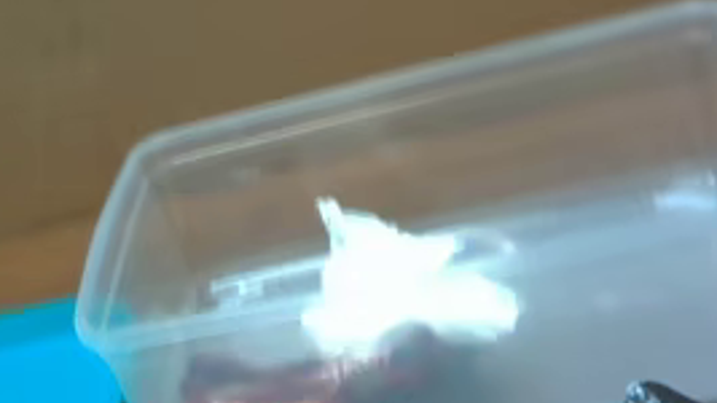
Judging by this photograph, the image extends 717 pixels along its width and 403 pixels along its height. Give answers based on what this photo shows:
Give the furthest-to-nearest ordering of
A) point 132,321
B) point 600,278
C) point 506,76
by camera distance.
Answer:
point 506,76, point 132,321, point 600,278

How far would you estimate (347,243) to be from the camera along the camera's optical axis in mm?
442

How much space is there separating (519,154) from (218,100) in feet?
0.748

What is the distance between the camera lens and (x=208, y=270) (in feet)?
1.666

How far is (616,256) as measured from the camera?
317 mm

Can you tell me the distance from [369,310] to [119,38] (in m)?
0.353

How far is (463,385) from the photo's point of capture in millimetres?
342

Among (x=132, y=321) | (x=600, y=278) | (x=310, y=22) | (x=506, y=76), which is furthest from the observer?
(x=310, y=22)

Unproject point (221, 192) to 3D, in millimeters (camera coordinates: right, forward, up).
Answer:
(-77, 489, 5)

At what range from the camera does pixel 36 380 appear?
1.582ft

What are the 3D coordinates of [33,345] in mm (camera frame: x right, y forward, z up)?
(-195, 511, -88)

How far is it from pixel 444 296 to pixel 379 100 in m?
0.181

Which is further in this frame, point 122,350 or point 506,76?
point 506,76

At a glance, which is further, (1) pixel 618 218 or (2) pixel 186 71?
(2) pixel 186 71

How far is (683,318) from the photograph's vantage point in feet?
1.090

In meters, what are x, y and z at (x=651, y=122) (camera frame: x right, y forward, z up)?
(0.150, 0.493, 0.043)

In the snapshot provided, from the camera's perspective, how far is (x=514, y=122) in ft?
1.615

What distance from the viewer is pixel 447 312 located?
12.83 inches

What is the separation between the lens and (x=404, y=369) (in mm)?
337

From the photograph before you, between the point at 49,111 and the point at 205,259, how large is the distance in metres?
0.202

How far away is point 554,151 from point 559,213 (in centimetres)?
3.4

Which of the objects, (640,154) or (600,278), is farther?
(640,154)

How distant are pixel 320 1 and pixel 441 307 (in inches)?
12.82
